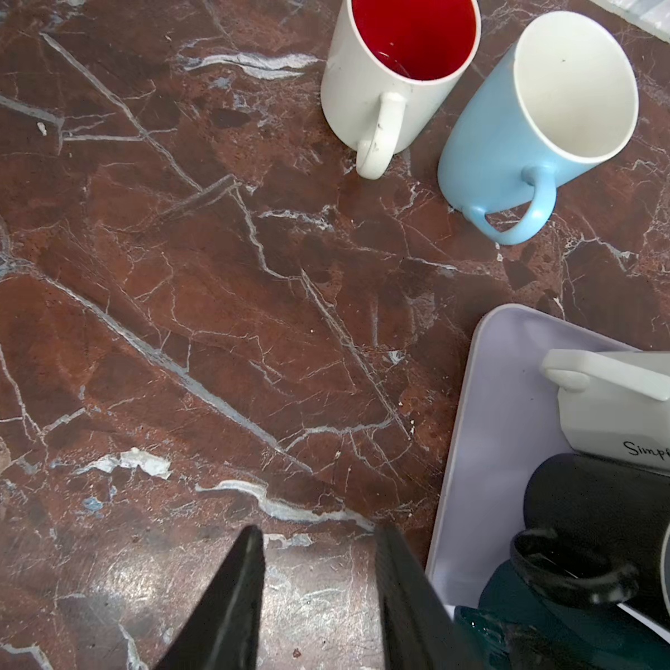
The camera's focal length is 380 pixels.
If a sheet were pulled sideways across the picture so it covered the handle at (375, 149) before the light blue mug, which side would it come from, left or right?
left
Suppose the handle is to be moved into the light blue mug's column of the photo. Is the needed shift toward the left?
no
